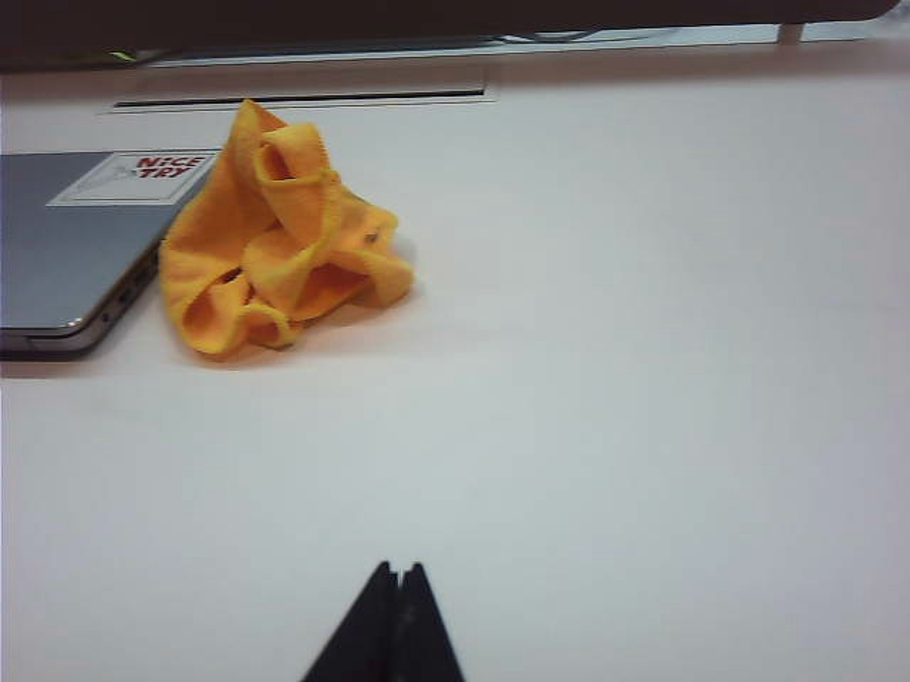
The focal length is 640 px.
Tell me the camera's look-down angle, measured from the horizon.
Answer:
38 degrees.
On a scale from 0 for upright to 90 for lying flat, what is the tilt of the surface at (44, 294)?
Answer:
89 degrees.
